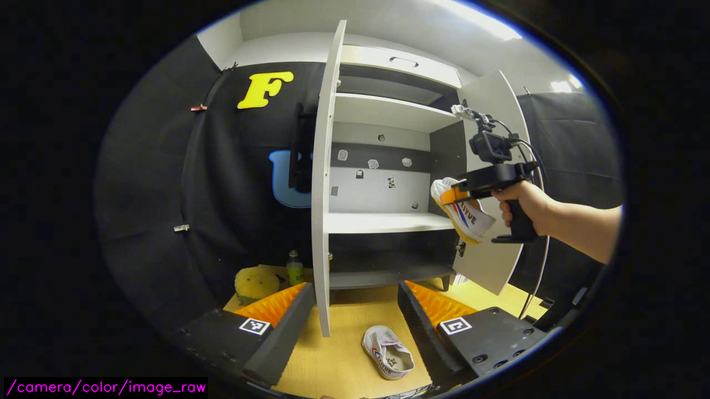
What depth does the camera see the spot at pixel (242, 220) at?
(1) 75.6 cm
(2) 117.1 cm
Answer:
(1)
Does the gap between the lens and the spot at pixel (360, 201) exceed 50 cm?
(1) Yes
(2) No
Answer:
(1)
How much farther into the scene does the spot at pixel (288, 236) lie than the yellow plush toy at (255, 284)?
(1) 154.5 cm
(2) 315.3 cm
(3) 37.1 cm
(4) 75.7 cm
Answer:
(3)
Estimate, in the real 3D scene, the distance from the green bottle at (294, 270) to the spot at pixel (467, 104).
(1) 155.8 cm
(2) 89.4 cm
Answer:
(2)
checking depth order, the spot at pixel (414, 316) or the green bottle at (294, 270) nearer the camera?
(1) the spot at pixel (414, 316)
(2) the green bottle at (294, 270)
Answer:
(1)
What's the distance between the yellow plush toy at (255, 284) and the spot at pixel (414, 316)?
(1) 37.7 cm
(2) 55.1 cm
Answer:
(2)
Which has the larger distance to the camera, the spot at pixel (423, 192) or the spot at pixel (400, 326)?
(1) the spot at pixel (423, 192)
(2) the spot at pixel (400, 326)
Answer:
(1)
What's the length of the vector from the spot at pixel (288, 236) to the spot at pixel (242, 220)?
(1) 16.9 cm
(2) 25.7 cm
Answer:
(2)
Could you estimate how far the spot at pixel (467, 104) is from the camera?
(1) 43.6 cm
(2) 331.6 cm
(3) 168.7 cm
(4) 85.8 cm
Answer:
(1)
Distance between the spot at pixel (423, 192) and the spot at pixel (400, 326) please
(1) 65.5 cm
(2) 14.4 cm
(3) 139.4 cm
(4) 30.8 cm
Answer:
(1)
